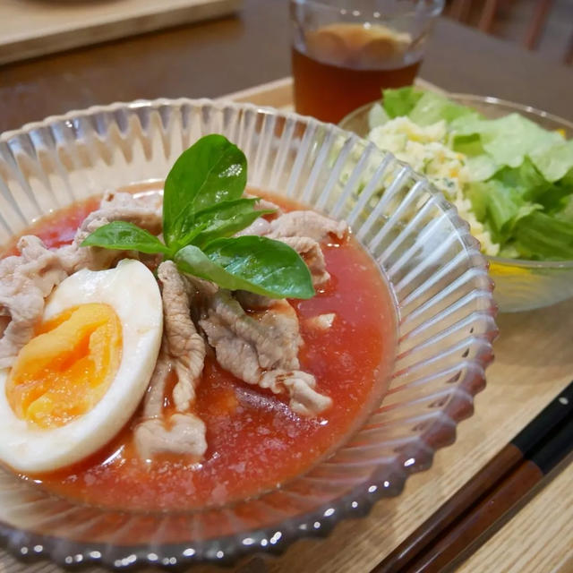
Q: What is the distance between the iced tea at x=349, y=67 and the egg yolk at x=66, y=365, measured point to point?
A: Roughly 25.9 cm in a straight line.
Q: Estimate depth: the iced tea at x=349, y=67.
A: It's about 46.2 cm away.
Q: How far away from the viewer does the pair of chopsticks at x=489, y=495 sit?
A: Around 30.3 cm.
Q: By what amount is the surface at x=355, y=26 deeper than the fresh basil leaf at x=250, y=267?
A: About 18.6 cm.
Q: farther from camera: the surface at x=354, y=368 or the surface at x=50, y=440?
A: The surface at x=354, y=368 is farther.
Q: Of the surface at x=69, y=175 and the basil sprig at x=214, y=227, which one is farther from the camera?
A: That would be the surface at x=69, y=175.
